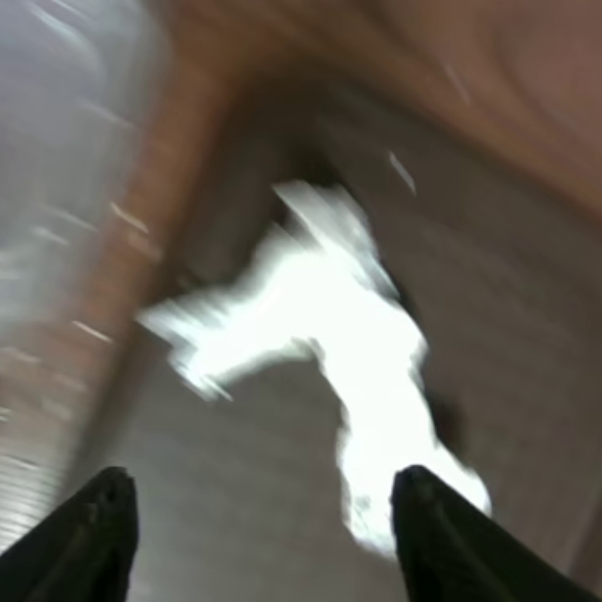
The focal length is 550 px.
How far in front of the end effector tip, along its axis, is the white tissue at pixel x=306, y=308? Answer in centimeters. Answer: It's 15.9 centimeters.
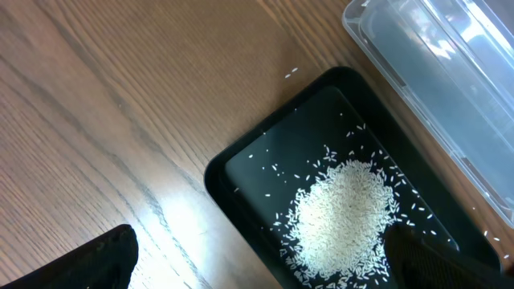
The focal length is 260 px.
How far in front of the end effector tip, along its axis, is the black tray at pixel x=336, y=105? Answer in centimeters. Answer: It's 21.0 centimeters.
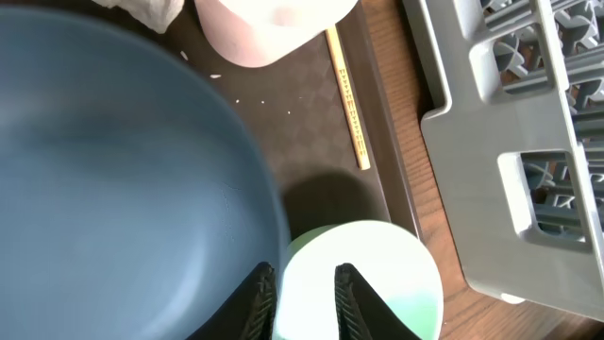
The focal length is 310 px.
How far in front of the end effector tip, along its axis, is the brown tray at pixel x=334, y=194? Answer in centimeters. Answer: It's 12.0 centimeters.
